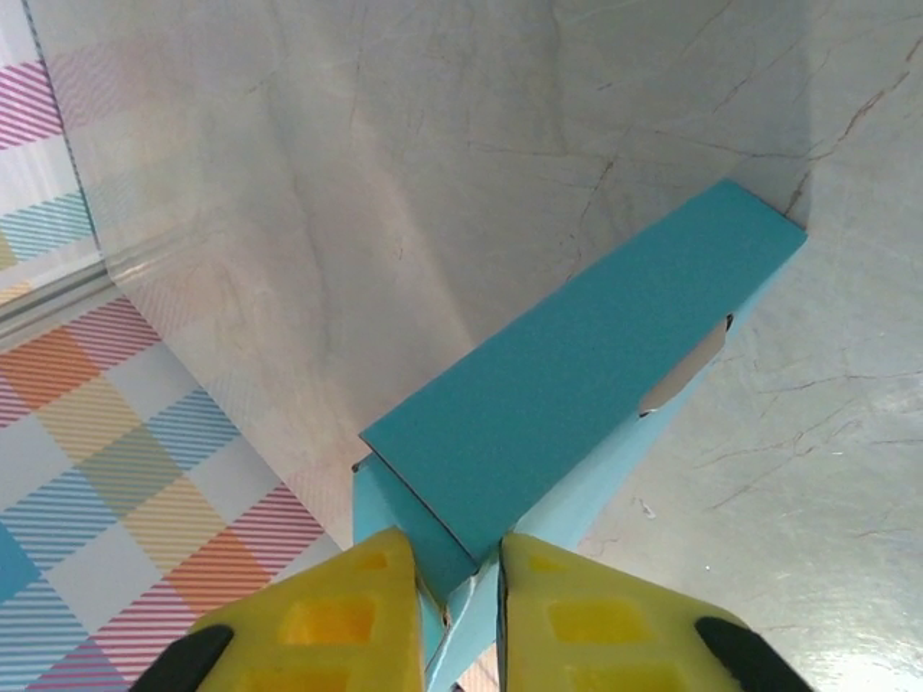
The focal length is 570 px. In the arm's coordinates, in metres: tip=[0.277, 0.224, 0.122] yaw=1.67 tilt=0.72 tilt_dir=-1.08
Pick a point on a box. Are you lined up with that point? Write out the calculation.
Box: pixel (577, 388)
Where the gripper would land, going straight down: (463, 561)
Error right in the image ≈ 0.000 m
Error up in the image ≈ 0.014 m
Image right, in the arm's axes = (cos(yaw), sin(yaw)) = (cos(1.67), sin(1.67)) = (-0.099, 0.995)
Image up, in the arm's axes = (-sin(yaw), cos(yaw)) = (-0.995, -0.099)
Move = error right × image right + error up × image up = 0.000 × (-0.099, 0.995) + 0.014 × (-0.995, -0.099) = (-0.014, -0.001) m
Target = tip + move = (0.277, 0.224) + (-0.014, -0.001) = (0.263, 0.223) m
Length of the move = √((-0.014)² + (-0.001)²) = 0.014 m
Lined up (within 0.02 m)? 0.014 < 0.02, so yes
